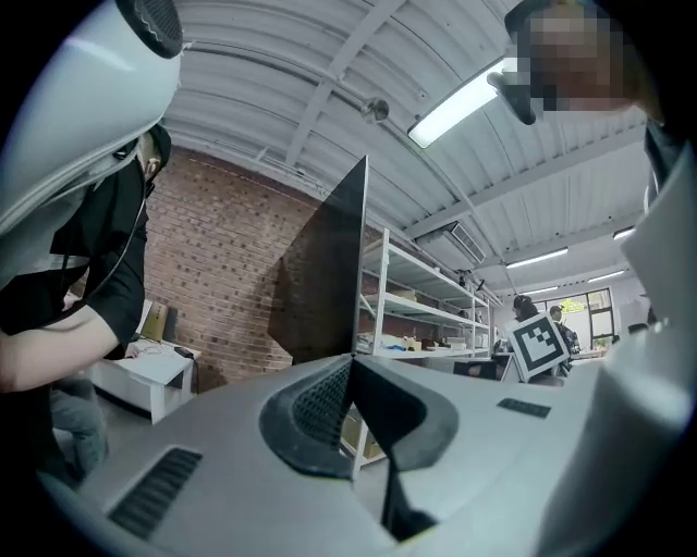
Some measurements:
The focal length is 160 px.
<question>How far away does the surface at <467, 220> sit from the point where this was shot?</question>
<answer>~206 cm</answer>
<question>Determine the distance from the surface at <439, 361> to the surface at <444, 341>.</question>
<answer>~225 cm</answer>
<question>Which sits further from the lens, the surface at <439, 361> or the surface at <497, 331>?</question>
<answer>The surface at <497, 331></answer>
